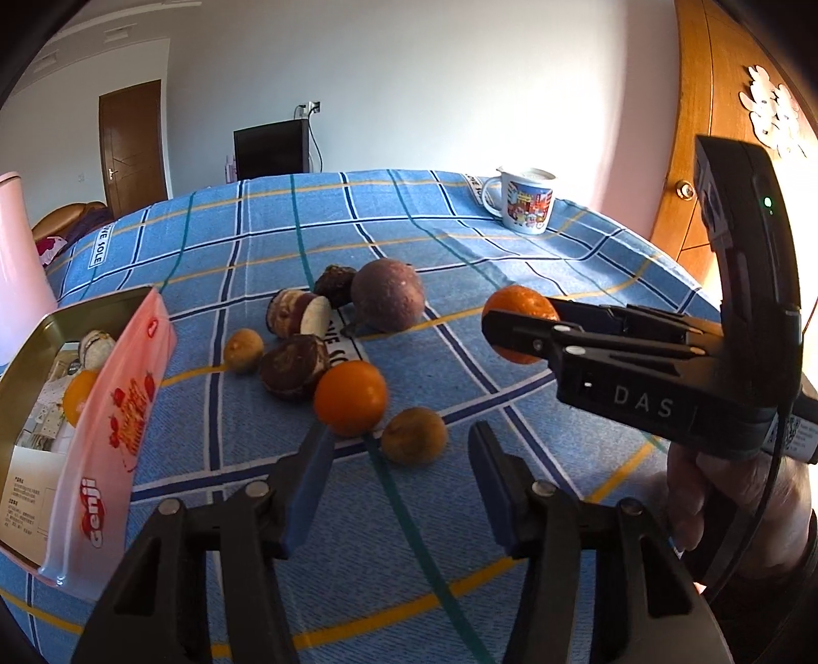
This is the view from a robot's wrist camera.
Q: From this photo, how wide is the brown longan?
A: 2.9 centimeters
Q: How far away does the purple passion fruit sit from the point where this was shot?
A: 18.4 centimeters
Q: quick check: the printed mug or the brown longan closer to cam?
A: The brown longan
